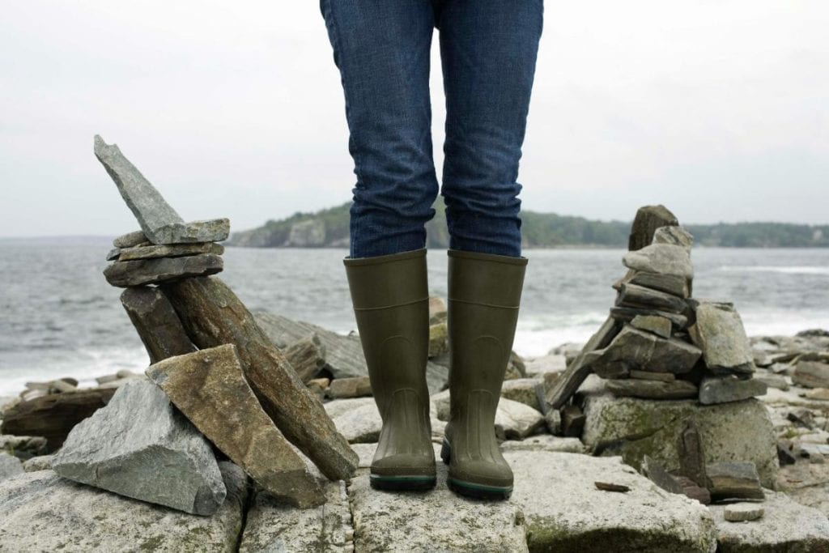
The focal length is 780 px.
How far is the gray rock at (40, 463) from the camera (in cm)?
328.5
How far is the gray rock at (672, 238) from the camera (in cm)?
471.1
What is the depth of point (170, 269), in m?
2.578
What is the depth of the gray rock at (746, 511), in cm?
299.8
